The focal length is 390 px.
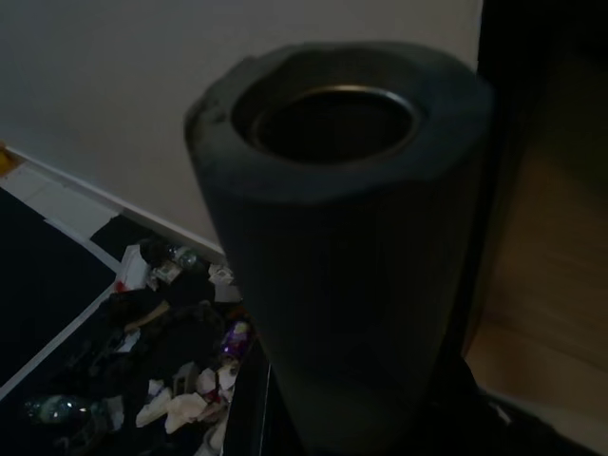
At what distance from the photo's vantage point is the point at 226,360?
54.6 cm

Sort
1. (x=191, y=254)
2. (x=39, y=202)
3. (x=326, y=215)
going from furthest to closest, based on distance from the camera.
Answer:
(x=39, y=202)
(x=191, y=254)
(x=326, y=215)

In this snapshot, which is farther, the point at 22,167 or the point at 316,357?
the point at 22,167

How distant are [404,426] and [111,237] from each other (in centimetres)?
87.3

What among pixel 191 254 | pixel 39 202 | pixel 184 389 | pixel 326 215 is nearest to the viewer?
pixel 326 215

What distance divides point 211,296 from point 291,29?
0.49m

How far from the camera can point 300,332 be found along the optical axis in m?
0.05

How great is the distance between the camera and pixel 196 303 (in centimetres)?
65.8

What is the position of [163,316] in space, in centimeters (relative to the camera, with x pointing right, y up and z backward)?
(-23.9, -15.5, -64.5)

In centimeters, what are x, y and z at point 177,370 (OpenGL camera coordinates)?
(-19.7, -22.3, -58.4)

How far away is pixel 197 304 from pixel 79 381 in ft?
0.69

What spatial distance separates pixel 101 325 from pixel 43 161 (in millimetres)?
521

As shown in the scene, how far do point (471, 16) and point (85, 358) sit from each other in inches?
27.37

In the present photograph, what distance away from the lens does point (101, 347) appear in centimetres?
64.3

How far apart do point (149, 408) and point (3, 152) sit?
2.820ft

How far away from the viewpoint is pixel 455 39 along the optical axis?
224 millimetres

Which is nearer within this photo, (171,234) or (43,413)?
(43,413)

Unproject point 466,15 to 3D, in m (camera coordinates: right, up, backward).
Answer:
(0.088, 0.115, -0.213)

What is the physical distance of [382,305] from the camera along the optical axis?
0.05m

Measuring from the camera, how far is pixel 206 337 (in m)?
0.61

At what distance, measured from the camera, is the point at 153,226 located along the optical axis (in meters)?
0.78

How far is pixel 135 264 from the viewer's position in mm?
735

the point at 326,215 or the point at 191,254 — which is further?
the point at 191,254
